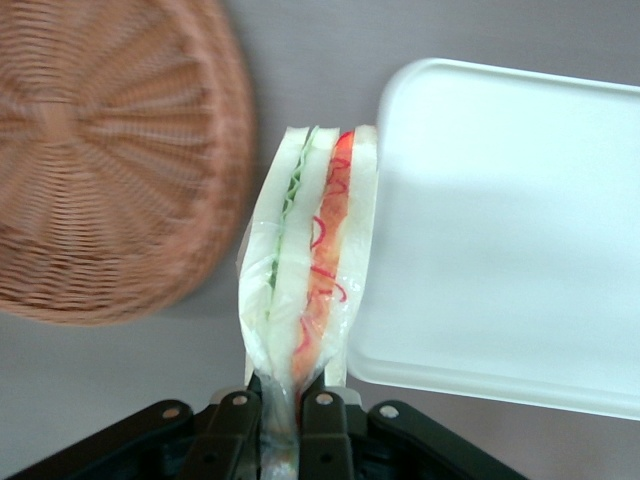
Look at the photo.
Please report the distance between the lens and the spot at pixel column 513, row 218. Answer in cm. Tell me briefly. Around 29.8 cm.
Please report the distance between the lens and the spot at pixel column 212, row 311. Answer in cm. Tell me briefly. Around 34.4 cm.
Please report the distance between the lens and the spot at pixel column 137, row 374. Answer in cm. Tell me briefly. Around 37.4 cm.
